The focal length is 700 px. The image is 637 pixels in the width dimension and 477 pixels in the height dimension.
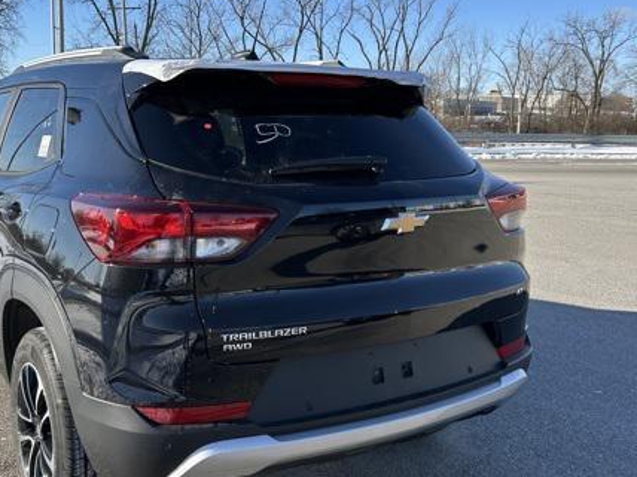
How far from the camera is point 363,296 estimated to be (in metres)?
2.41

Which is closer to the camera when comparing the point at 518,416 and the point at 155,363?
the point at 155,363

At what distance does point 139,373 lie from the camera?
2142mm

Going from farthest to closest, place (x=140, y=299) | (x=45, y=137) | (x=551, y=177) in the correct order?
(x=551, y=177) > (x=45, y=137) > (x=140, y=299)

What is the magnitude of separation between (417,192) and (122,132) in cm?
108

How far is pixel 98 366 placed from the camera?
87.0 inches

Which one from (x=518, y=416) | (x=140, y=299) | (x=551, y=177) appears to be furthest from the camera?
(x=551, y=177)

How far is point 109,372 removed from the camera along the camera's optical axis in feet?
7.15

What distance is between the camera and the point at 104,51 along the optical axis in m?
2.88

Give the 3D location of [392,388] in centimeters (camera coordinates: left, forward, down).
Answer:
(-26, 252, 54)

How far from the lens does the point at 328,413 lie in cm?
236

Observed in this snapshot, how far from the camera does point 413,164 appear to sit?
276 cm

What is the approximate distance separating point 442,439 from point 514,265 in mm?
1152

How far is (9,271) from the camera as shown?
9.30 ft

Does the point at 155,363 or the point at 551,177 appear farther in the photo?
the point at 551,177

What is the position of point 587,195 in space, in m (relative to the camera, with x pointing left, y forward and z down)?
(-6.01, 16.31, -0.96)

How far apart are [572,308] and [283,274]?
466 cm

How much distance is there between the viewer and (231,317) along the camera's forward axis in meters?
2.17

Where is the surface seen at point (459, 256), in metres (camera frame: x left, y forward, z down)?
(-0.54, 2.73, 0.07)

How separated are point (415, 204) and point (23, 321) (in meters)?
1.78

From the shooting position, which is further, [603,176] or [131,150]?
[603,176]

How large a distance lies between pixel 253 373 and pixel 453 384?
888mm

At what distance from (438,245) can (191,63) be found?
1.12 meters
